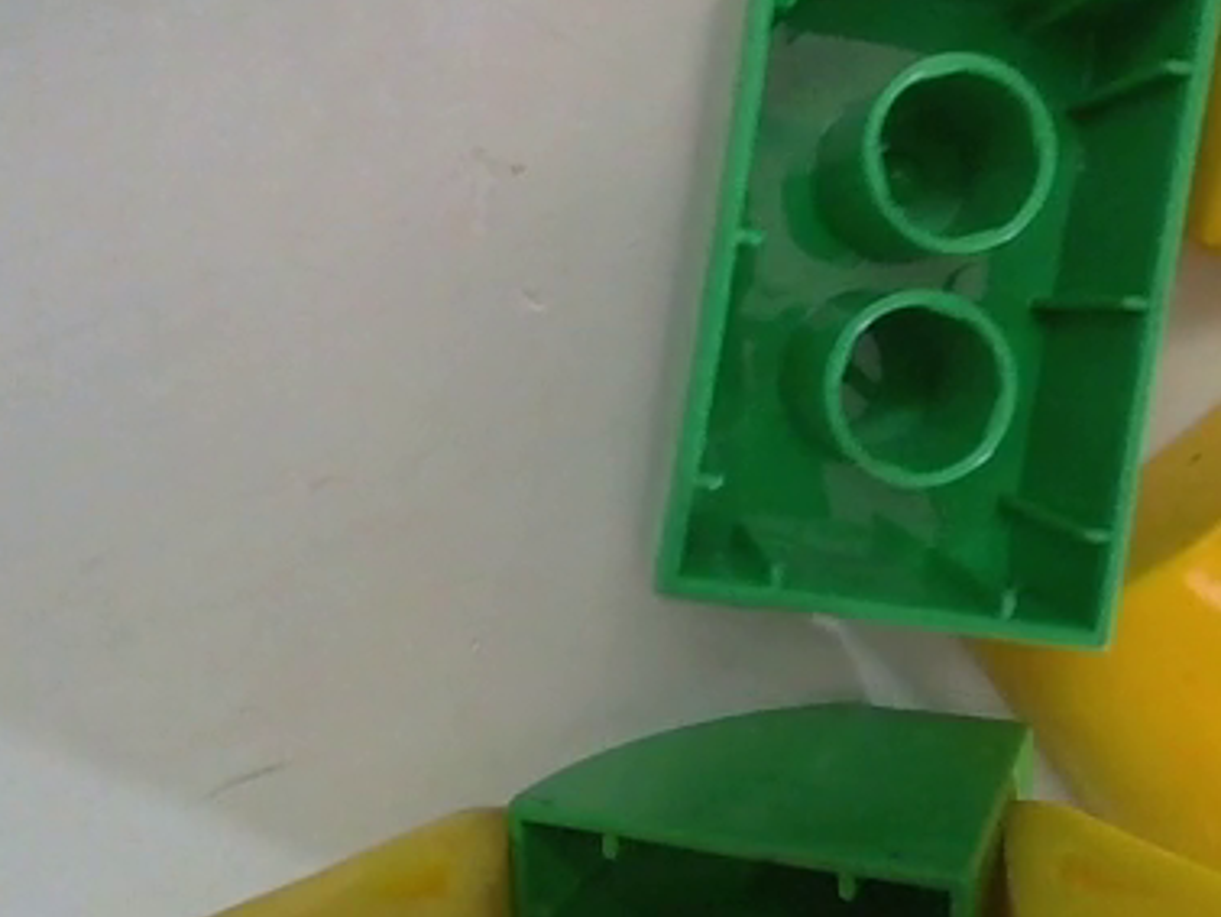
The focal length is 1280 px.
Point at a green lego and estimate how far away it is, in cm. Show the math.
Position in the image: (969, 85)
Opposite edges: (717, 226), (1164, 300)
Apparent size = √((1164 - 717)² + (300 - 226)²) = 453 px
Actual size ≈ 3.0 cm
Depth = focal length × actual size / apparent size = 1280 × 3.0 / 453 = 8.5 cm
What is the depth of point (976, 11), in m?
0.099
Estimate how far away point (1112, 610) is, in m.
0.087
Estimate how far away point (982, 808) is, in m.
0.084
